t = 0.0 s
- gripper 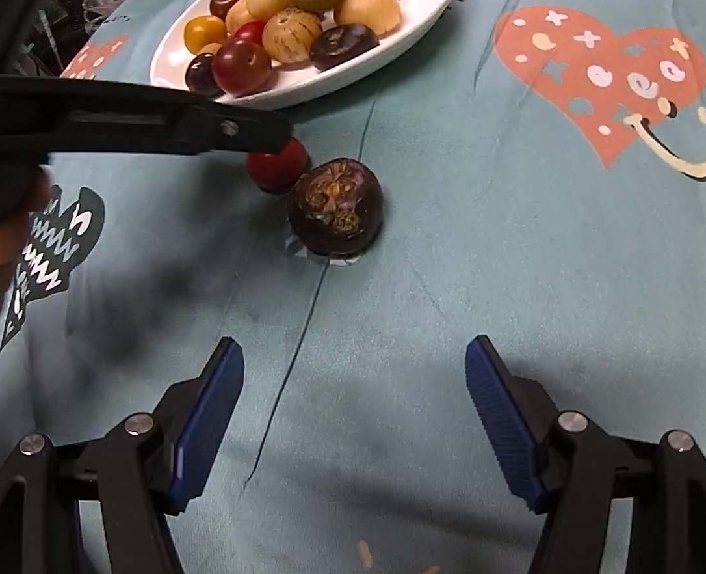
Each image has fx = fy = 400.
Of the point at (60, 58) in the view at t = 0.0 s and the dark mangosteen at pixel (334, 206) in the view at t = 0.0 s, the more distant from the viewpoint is the point at (60, 58) in the view at t = 0.0 s.
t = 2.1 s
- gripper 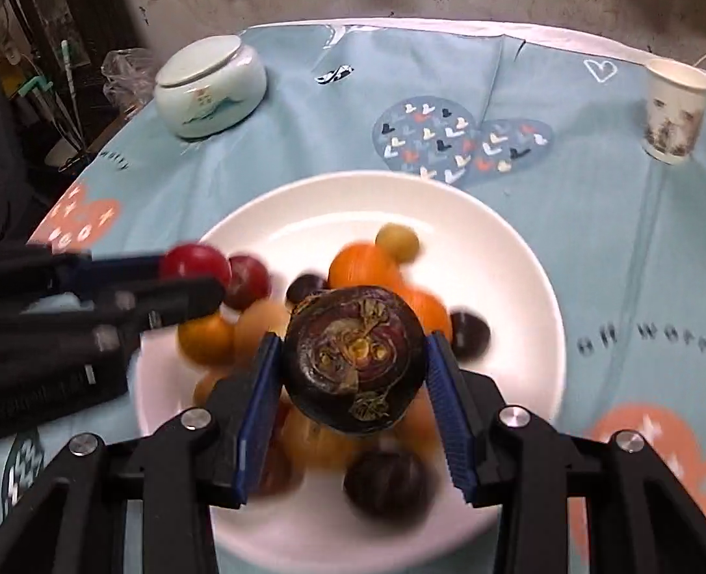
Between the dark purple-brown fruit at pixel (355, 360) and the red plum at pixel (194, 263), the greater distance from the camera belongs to the red plum.
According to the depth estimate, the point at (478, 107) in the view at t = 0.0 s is 19 cm from the camera.
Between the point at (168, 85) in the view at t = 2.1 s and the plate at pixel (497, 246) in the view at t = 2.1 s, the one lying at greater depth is the point at (168, 85) in the view at t = 2.1 s.
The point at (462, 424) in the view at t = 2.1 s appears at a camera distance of 8 cm.
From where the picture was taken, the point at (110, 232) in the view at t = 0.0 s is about 24 cm away.
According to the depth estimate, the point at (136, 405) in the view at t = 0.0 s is 18 cm from the camera.
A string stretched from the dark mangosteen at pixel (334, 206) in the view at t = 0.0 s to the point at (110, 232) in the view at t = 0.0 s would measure 17 cm.
